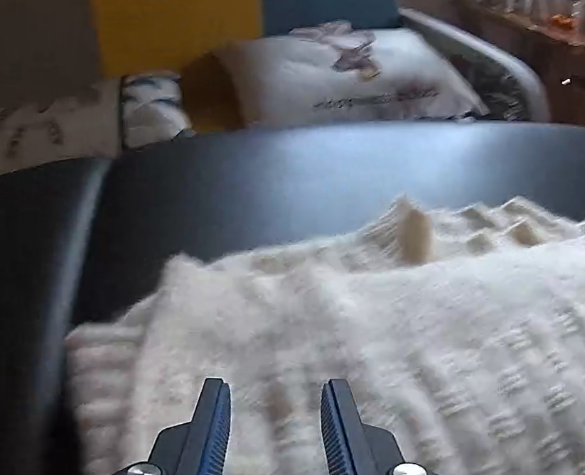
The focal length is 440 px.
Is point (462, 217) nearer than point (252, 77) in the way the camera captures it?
Yes

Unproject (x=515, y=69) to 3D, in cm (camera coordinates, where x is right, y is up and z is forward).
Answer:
(44.1, 33.8, 74.2)

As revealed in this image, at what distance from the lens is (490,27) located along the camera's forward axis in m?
1.315

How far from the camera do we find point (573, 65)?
3.705ft

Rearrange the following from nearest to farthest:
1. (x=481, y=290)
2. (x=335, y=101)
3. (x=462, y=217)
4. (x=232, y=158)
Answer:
(x=481, y=290) < (x=462, y=217) < (x=232, y=158) < (x=335, y=101)

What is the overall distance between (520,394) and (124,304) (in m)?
0.236

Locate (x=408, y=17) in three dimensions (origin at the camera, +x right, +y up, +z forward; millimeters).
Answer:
(306, 581, 1019)

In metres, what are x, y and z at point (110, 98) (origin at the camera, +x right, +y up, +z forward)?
(-0.341, 0.271, 0.754)

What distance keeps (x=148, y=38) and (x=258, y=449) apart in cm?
97.2

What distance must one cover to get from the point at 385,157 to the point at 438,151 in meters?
0.061

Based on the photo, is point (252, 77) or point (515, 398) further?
point (252, 77)

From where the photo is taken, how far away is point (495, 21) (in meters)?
1.157

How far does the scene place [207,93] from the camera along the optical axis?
3.073 feet

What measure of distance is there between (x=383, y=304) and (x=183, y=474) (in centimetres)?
15.0

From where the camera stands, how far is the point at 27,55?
83.1 cm

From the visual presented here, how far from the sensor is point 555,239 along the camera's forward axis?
11.47 inches

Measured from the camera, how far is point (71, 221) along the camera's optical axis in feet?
1.111

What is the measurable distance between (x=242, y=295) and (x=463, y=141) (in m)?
0.331

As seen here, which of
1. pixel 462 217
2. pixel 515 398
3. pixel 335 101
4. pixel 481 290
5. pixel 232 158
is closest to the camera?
pixel 515 398

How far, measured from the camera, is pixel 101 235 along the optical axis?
324 mm

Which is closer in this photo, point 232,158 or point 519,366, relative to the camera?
point 519,366

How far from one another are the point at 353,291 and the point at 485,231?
138mm

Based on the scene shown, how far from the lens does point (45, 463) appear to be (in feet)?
0.593
